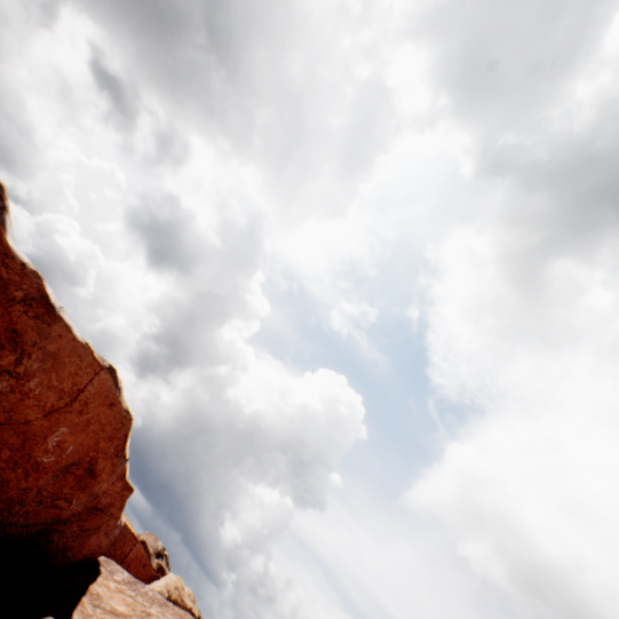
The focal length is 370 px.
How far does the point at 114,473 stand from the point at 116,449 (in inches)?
97.6

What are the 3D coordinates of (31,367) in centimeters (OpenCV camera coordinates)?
(-1116, 237, 1399)

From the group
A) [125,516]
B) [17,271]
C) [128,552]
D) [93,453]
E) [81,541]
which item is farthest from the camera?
[125,516]

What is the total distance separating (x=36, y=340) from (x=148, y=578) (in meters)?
38.6

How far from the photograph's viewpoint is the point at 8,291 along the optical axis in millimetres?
12780

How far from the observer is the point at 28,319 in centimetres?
1328

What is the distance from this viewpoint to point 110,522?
2568 centimetres

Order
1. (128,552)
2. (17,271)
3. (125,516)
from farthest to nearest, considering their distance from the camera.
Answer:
(125,516) > (128,552) > (17,271)

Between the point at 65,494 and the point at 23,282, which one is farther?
the point at 65,494

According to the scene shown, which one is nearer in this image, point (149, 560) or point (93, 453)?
point (93, 453)

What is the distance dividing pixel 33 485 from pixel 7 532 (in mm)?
4831

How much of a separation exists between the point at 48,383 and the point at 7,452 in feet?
13.2

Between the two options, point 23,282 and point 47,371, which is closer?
point 23,282

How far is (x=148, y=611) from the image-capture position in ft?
79.0

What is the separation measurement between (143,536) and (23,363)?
184 ft

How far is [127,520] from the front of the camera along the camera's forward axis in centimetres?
4268

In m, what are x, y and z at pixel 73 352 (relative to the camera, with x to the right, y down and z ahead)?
(-10.05, 1.88, 14.96)

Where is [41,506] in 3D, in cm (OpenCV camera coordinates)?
(-1484, 1089, 1908)

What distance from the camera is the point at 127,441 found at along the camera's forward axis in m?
21.0

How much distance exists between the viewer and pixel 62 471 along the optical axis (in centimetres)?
1852

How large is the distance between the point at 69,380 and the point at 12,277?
503 cm

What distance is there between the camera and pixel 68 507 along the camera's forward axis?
20346mm

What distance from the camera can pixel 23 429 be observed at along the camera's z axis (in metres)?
15.2
